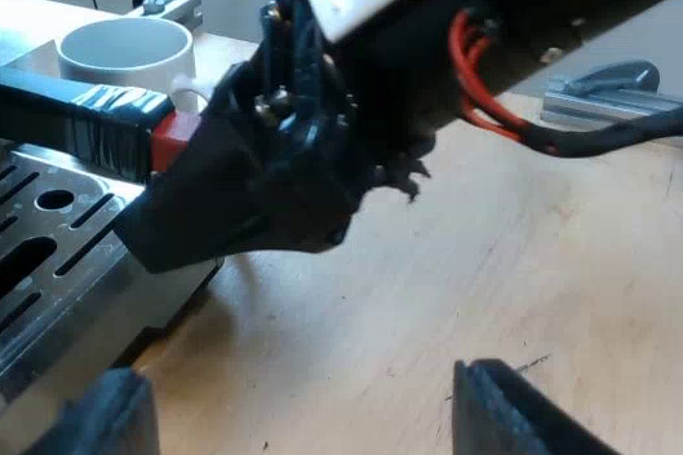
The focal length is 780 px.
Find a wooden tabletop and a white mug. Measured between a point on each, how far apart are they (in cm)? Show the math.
Wooden tabletop: pixel (413, 297), depth ≈ 42.8 cm
White mug: pixel (125, 45), depth ≈ 50.4 cm
Gap in the image plane ≈ 23.3 cm
Depth gap = 50.4 - 42.8 = 7.6 cm
Distance = √(gap in the image plane² + depth gap²) = √(23.3² + 7.6²) = 24.5 cm
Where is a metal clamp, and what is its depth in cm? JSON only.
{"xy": [620, 91], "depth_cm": 58.7}
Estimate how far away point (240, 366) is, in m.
0.387
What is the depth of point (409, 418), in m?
0.360
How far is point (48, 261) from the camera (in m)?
0.361
